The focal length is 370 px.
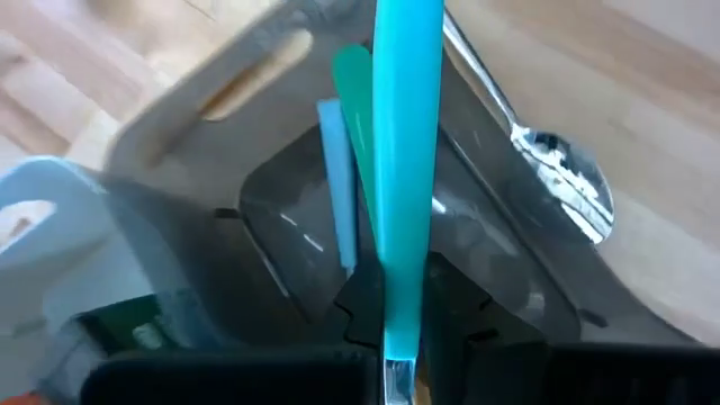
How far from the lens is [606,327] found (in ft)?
0.57

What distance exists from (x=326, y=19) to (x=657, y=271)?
8.50 inches

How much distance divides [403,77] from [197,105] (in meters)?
0.18

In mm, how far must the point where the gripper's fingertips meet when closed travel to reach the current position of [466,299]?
37

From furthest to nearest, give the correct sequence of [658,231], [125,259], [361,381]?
[125,259] > [658,231] > [361,381]

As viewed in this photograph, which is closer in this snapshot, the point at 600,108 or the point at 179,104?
the point at 600,108

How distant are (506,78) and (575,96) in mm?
36

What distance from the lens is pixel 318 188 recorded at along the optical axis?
20.2cm

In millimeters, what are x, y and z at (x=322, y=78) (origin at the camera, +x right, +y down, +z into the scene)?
(-24, -74, 210)

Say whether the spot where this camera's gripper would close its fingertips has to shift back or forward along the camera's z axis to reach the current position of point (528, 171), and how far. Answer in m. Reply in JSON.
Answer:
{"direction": "forward", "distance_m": 0.060}

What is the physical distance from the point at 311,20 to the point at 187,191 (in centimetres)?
12.4

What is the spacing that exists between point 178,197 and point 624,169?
0.25 metres

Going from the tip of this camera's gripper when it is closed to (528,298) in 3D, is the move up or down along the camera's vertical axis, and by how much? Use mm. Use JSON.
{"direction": "down", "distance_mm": 27}

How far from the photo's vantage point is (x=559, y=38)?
19.0 cm

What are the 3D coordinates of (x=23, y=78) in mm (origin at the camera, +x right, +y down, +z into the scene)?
(-231, -87, 246)

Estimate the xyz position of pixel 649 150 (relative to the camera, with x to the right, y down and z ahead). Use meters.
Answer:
(0.142, -0.028, 0.179)

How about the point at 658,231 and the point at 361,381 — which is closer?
the point at 361,381

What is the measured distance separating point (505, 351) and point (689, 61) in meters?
0.22

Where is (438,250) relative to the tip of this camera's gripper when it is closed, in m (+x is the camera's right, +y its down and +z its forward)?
(0.029, 0.004, 0.080)

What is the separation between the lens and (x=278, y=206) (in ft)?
0.67

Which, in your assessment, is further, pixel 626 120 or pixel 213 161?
pixel 213 161

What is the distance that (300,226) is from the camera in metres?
0.20

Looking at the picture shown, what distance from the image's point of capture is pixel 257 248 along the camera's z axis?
0.671 ft

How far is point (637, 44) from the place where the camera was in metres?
0.18

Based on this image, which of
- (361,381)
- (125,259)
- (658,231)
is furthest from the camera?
(125,259)

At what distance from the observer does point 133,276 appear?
215 mm

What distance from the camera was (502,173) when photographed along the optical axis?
7.20 inches
